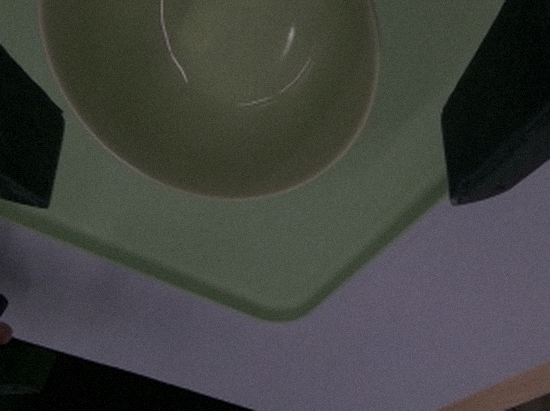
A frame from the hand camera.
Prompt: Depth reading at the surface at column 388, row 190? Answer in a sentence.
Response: I'd estimate 10.2 inches.

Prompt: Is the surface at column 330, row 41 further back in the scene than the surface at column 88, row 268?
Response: No

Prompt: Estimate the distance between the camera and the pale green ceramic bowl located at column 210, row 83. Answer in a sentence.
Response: The camera is 8.9 inches from the pale green ceramic bowl located at column 210, row 83.

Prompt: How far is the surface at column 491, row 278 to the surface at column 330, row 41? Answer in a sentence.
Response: The distance is about 8.6 inches.

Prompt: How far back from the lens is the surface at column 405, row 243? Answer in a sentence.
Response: I'd estimate 11.5 inches.

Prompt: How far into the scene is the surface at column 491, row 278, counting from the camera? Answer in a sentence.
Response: The depth is 12.0 inches.

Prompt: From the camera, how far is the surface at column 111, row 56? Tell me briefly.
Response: Around 7.3 inches.

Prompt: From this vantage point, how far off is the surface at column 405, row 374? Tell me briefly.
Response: Estimated at 16.3 inches.

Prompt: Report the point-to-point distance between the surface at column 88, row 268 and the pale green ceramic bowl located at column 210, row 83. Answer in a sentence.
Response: I get 8.3 inches.

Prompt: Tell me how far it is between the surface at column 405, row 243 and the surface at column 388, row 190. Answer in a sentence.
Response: My estimate is 2.1 inches.

